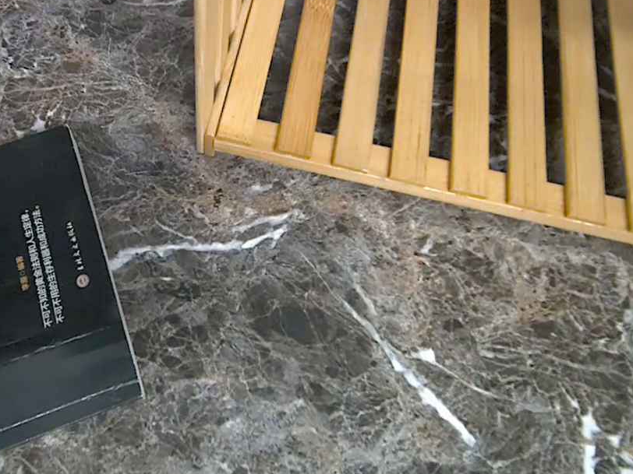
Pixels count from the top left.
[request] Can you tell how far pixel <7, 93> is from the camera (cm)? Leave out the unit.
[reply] 29.0
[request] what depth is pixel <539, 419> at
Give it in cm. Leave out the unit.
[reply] 28.8
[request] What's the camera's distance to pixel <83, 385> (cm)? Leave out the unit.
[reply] 23.3
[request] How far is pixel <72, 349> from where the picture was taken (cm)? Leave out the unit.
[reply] 23.5
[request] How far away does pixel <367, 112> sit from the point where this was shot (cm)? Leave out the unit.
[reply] 30.8
